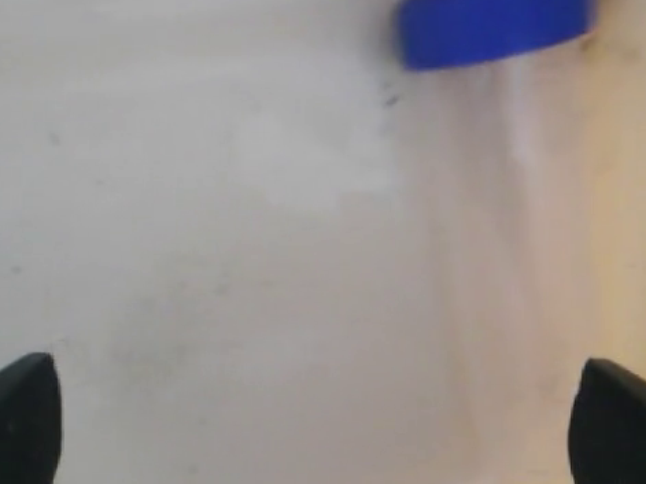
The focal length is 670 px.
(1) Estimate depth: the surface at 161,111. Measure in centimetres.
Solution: Depth: 13.3 centimetres.
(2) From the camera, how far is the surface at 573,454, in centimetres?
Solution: 12.2 centimetres or so.
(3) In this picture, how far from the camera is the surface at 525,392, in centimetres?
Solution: Roughly 16.0 centimetres.
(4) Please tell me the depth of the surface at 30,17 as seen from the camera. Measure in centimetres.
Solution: Estimated at 12.4 centimetres.
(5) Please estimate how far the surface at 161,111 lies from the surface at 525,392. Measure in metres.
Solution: Just about 0.104 metres.
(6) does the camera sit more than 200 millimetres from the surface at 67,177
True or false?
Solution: False
